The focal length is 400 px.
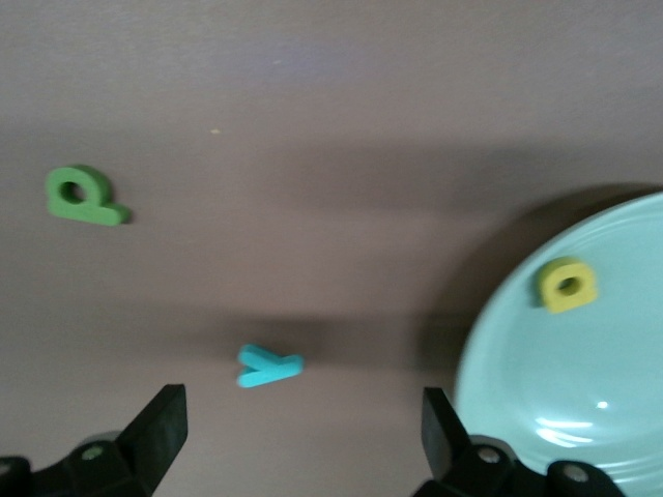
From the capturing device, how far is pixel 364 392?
227 mm

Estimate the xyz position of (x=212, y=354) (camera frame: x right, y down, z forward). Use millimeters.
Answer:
(-66, 57, 218)

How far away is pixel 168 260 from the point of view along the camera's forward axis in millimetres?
198

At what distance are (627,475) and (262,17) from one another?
1.034 ft

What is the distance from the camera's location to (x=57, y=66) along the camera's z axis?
0.549 ft

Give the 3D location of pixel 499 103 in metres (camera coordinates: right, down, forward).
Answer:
(0.072, -0.064, 0.174)

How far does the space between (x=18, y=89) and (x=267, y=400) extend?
0.19 meters

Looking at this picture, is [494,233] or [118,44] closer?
[118,44]

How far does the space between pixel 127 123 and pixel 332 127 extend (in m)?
0.09

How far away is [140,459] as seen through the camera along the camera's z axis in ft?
0.38

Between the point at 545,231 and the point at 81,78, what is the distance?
222 millimetres

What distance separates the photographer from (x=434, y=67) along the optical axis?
0.17 meters

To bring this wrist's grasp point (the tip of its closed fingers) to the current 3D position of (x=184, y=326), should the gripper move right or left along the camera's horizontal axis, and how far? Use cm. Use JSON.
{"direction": "left", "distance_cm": 6.8}

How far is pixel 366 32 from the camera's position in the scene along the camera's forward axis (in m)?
0.16

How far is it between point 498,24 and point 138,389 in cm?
25.6

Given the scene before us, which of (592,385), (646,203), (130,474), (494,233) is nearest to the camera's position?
(130,474)

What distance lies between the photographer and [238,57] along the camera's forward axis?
167mm

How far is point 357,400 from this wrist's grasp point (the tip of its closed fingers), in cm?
7.4

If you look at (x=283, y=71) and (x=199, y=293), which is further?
(x=199, y=293)

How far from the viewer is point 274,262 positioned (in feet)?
0.65

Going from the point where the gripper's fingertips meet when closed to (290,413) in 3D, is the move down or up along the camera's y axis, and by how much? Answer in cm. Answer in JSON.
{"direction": "down", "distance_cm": 3.5}

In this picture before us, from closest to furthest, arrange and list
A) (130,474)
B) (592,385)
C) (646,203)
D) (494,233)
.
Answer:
(130,474)
(646,203)
(494,233)
(592,385)

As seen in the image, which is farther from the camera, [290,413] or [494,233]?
[290,413]

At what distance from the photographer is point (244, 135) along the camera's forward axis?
0.18 metres

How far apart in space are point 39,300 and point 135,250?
2.41 inches

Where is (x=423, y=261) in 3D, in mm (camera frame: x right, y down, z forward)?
(44, 6, 199)

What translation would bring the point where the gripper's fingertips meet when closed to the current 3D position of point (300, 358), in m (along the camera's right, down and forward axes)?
(-0.007, -0.001, 0.053)
